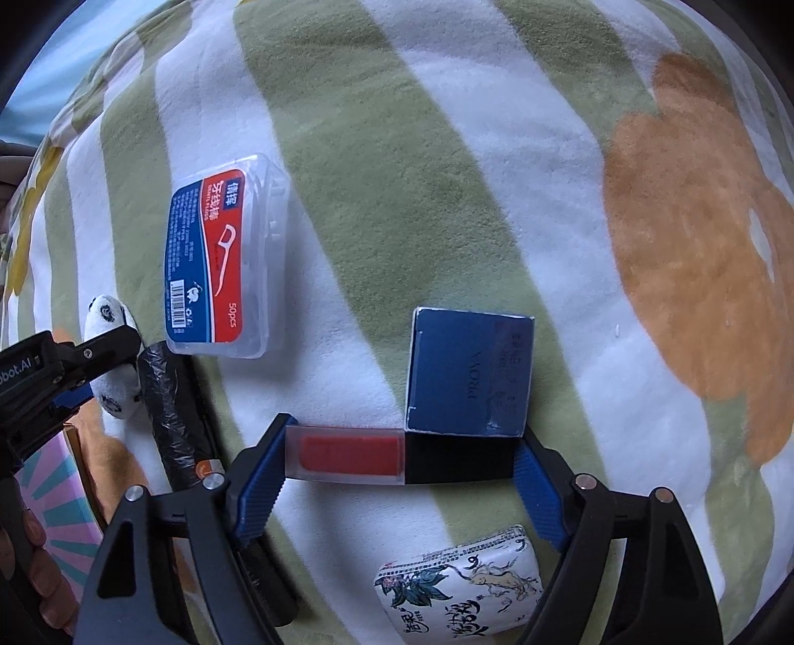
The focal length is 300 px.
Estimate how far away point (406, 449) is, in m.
0.10
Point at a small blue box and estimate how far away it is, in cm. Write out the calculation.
Pixel: (470, 372)
Edges: (464, 435), (475, 312)
Size in the image = √((475 - 464)² + (435 - 312)²) = 123 px
True size ≈ 3.8 cm
Distance = focal length · true size / size in the image = 300 · 3.8 / 123 = 9.3 cm
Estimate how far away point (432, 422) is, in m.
0.09
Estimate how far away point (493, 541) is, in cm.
10.6
